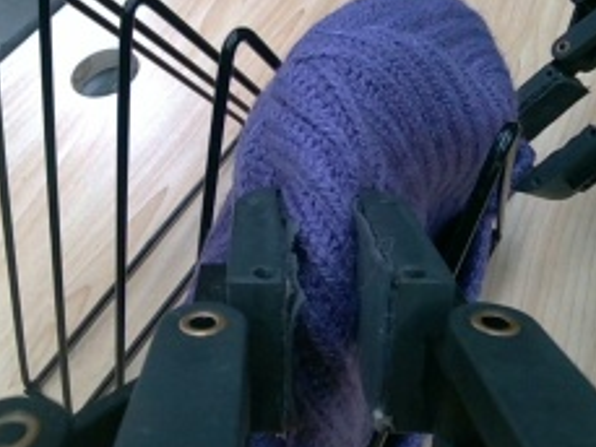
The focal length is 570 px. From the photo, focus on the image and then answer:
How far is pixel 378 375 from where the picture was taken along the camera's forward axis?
84 mm

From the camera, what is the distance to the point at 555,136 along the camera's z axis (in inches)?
12.90

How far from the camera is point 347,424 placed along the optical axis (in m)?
0.098

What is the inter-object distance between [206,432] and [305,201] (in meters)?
0.051

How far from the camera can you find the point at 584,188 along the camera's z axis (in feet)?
0.770

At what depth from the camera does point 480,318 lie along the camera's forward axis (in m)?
0.073

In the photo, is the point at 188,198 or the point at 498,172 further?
the point at 188,198

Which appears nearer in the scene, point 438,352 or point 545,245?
point 438,352

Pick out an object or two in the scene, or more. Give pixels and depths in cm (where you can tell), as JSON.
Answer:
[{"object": "beanie", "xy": [383, 87], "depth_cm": 10.4}, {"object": "rack", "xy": [123, 191]}]

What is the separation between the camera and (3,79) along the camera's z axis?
0.389 m

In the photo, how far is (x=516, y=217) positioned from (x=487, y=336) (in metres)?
0.250

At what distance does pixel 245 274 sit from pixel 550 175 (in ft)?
0.615

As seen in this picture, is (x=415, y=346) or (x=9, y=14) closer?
(x=415, y=346)

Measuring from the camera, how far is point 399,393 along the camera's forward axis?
0.269 ft

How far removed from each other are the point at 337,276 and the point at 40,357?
0.769 feet

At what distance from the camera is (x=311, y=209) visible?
9.7 centimetres

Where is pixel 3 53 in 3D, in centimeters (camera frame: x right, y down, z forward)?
(-71.0, -41.2, 129.8)

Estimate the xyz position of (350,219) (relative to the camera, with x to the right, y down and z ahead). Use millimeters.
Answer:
(9, -1, 97)
